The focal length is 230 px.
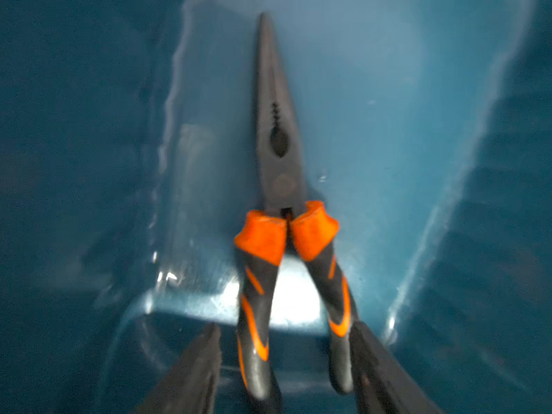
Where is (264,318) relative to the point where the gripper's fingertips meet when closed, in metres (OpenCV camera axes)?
(-0.007, -0.005, 0.003)

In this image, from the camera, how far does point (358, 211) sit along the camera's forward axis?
0.11 metres

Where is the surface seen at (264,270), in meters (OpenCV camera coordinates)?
(-0.005, 0.024, 0.096)

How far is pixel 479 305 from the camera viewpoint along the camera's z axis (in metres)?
0.10

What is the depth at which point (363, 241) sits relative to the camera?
0.387 feet

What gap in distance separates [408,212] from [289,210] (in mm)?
65

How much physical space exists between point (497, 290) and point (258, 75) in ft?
0.42

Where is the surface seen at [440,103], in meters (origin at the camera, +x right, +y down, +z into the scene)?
(0.076, -0.045, 0.105)

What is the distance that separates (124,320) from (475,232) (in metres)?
0.16

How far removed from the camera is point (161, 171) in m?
0.09

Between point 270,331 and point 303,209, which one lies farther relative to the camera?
point 270,331

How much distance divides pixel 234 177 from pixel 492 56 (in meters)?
0.13

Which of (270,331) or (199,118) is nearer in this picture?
(199,118)

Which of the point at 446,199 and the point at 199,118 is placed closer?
the point at 199,118

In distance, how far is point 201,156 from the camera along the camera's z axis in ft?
0.31

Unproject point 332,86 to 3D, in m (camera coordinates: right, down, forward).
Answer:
(0.024, -0.047, 0.096)

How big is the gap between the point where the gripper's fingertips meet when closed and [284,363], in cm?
4.6

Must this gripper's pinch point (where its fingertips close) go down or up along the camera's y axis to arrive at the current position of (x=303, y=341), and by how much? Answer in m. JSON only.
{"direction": "down", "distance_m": 0.020}

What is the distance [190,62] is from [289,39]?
0.125 ft

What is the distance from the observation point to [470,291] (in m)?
0.10

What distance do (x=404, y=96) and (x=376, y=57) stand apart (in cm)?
2.1

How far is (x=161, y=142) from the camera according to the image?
91 mm

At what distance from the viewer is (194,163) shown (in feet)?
0.31

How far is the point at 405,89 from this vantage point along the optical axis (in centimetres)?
10.0

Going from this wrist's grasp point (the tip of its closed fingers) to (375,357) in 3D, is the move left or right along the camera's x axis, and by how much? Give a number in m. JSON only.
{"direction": "right", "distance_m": 0.026}
